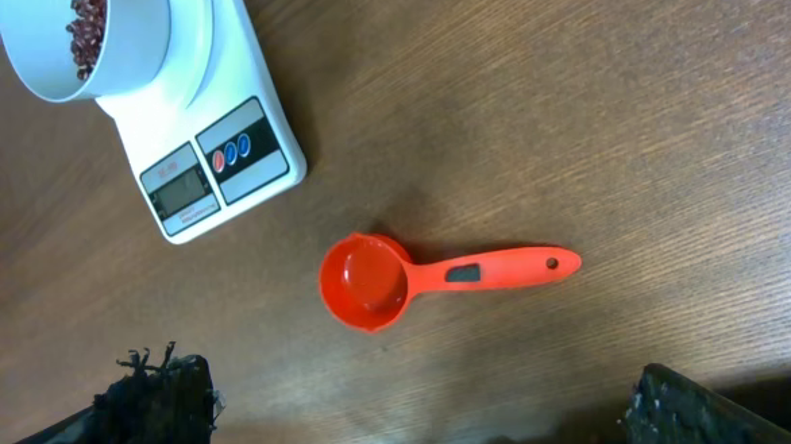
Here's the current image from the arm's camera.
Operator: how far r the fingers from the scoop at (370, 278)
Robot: ~7.4 inches
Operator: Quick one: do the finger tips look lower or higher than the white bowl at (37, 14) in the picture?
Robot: lower
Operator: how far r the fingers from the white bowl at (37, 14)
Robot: ~15.2 inches
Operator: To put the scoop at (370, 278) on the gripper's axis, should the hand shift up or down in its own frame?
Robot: down
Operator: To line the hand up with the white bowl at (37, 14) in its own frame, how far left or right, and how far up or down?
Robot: 10.8 inches left; 3.0 inches up
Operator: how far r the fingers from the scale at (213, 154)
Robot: ~11.1 inches
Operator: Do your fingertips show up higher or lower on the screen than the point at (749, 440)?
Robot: higher
